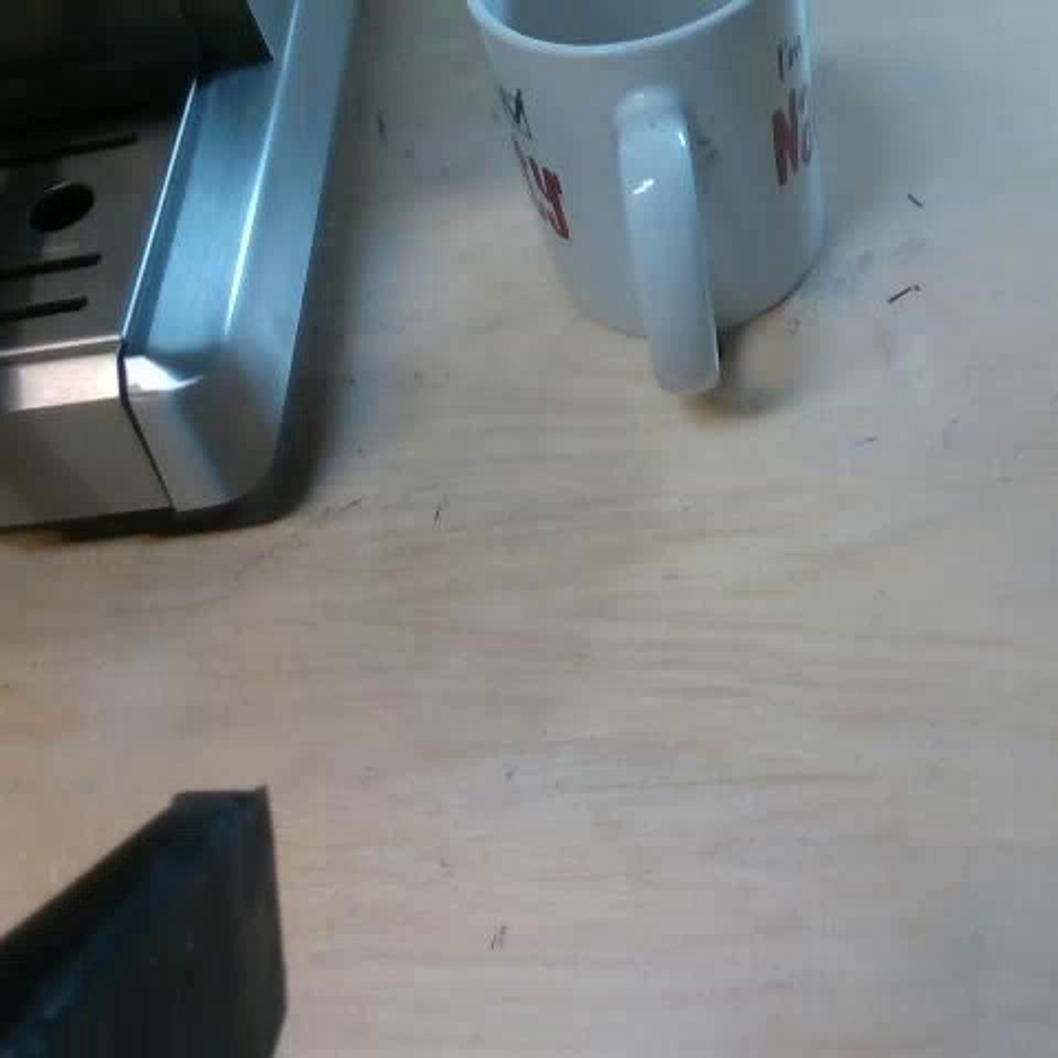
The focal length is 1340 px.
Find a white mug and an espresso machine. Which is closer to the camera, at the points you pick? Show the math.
White mug: at (662, 115), depth ≈ 30.6 cm
Espresso machine: at (124, 153), depth ≈ 37.5 cm
Comparison: 30.6 < 37.5
Answer: white mug
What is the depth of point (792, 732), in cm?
30.4
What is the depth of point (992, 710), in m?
0.299
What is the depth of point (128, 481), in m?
0.345
